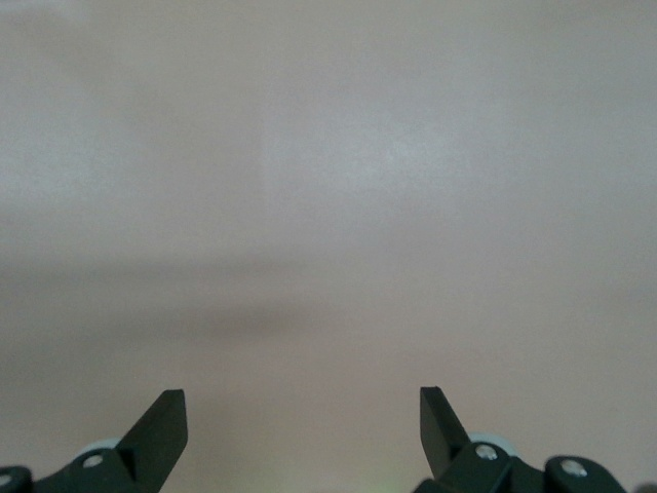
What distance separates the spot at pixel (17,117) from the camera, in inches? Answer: 24.0
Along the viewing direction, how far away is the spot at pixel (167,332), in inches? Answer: 26.0
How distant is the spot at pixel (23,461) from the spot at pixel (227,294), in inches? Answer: 18.2
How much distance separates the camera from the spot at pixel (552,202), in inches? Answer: 25.5
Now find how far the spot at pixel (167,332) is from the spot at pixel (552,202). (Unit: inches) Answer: 26.4
